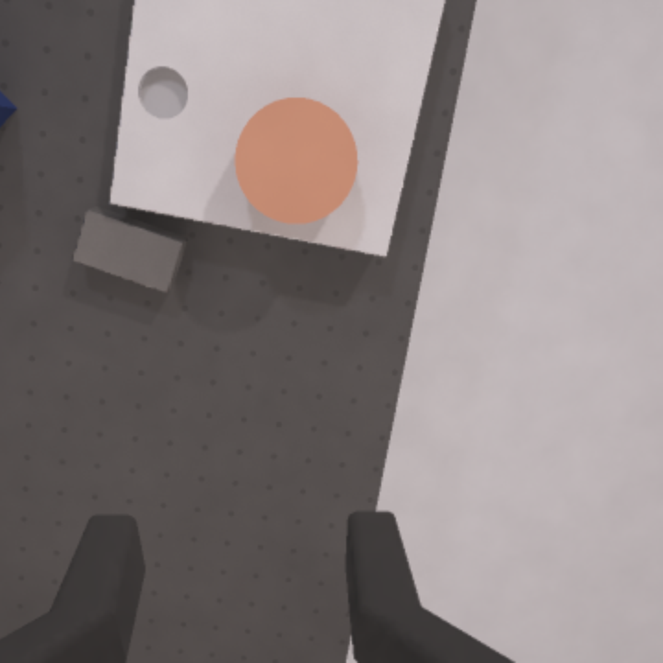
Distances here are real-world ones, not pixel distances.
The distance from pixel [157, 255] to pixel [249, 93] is 3.0 in.
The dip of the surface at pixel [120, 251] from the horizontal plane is 0 deg.
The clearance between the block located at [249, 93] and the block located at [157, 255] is 0.3 in.
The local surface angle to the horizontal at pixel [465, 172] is 0 deg.
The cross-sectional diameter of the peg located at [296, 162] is 1.8 in.
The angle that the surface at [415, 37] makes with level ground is 0 deg.
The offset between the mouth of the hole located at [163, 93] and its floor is 0.2 in.
